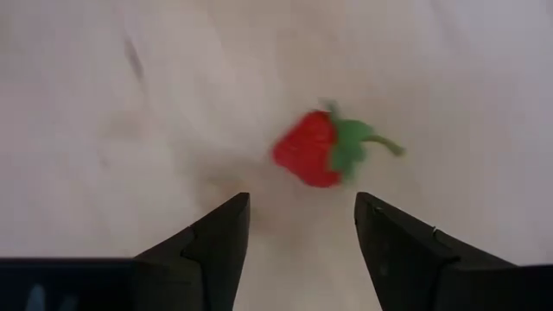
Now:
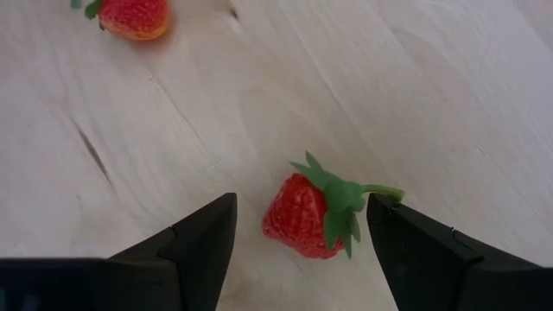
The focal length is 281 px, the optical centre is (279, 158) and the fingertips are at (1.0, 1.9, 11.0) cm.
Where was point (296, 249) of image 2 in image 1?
[300, 176]
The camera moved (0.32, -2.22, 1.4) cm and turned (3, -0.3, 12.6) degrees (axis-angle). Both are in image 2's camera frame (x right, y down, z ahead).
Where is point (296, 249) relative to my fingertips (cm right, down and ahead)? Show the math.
Same point in image 1: (300, 176)
Lens distortion: small
Without the rotation = (300, 176) rotated by (-3, 0.3, -12.6) degrees = (307, 186)
Shift in y = 186 - 249 = -63 px
Pixels from centre = 186 - 158 = 28 px
Depth = (focal length * move down - pixels from centre * move ahead) / shift = (281 * (-2.22) - 28 * 1.4) / (-63) = (-623.82 - 39.2) / (-63) = -663.02 / (-63) = 10.5 cm
Right of the camera = (x - centre x) * depth / focal length = (296 - 279) * 10.5 / 281 = 0.6 cm
Down from the camera = (y - centre y) * depth / focal length = (249 - 158) * 10.5 / 281 = 3.4 cm
From the fingertips = (right, down, depth) - fingertips = (0.6, 3.4, 10.5) - (1.0, 1.9, 11.0) = (-0.4, 1.5, -0.5) cm
Would the fingertips close on that exact spot? maybe
